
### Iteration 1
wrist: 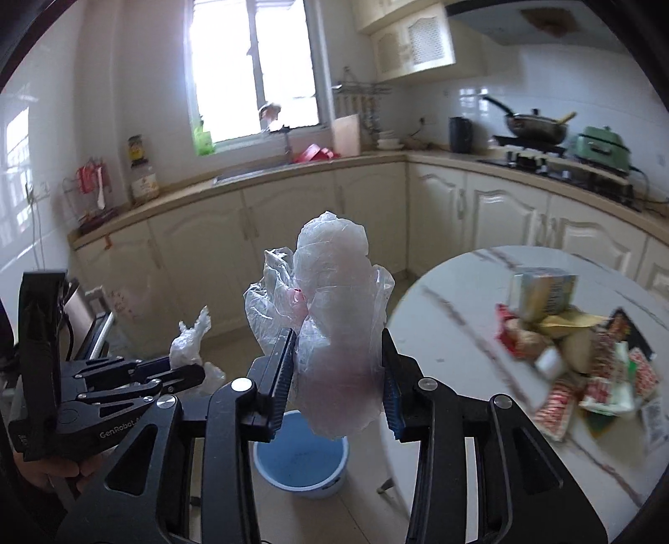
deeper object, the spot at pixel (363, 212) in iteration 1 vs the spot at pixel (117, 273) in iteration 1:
the spot at pixel (363, 212) in iteration 1

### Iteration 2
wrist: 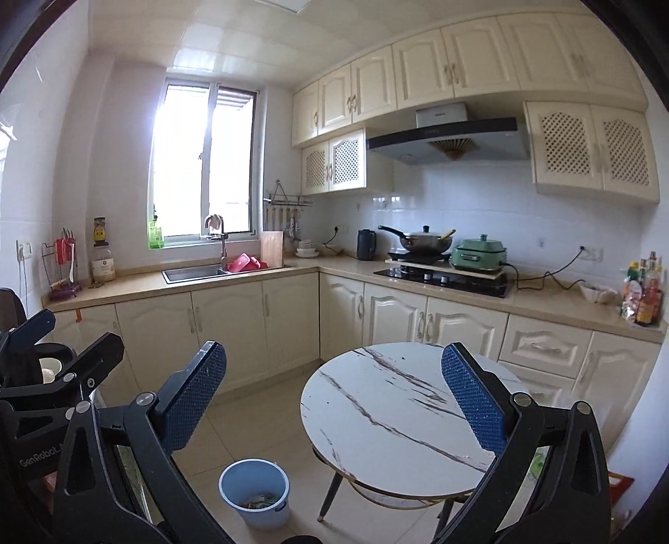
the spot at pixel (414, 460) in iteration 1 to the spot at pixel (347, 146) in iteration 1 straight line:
146 cm
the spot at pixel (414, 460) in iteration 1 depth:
14 cm

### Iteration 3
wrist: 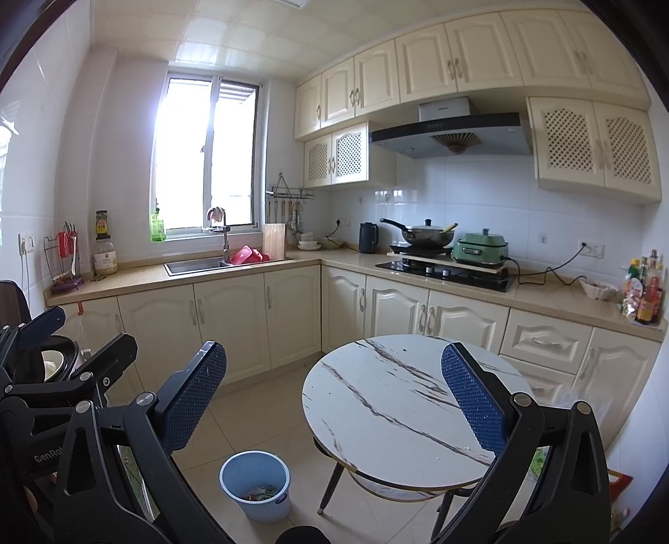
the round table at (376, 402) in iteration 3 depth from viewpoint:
49 cm
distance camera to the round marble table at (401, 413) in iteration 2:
47 cm
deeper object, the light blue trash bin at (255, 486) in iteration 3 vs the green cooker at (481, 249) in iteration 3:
the green cooker
